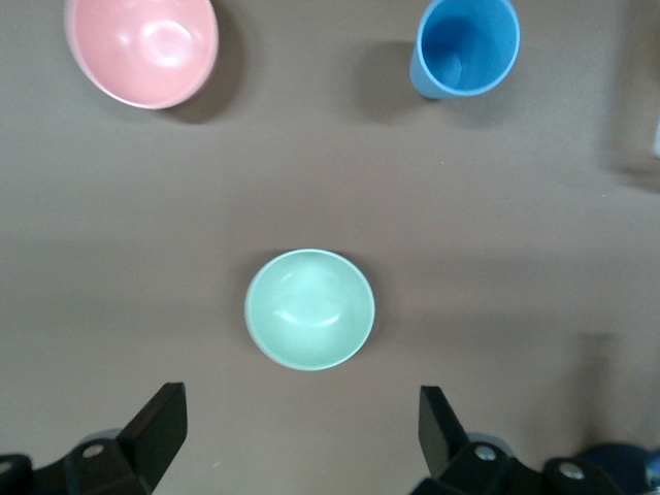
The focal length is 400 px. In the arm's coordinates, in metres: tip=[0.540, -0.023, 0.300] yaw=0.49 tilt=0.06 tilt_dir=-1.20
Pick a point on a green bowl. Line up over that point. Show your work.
Green bowl: at (310, 310)
Going straight down, the gripper lands at: (322, 256)
Gap right in the picture ≈ -0.015 m
Gap up in the picture ≈ -0.067 m
Picture right, in the arm's axes = (cos(yaw), sin(yaw)) = (cos(0.49), sin(0.49)) = (0.882, 0.471)
Picture up, in the arm's axes = (-sin(yaw), cos(yaw)) = (-0.471, 0.882)
Move = gap right × picture right + gap up × picture up = -0.015 × (0.882, 0.471) + (-0.067) × (-0.471, 0.882) = (0.018, -0.066) m
New position = tip + move = (0.540, -0.023) + (0.018, -0.066) = (0.558, -0.089) m
Distance to move = √(0.018² + (-0.066)²) = 0.068 m
Lined up before the move (within 0.02 m)? 0.068 ≥ 0.02, so no
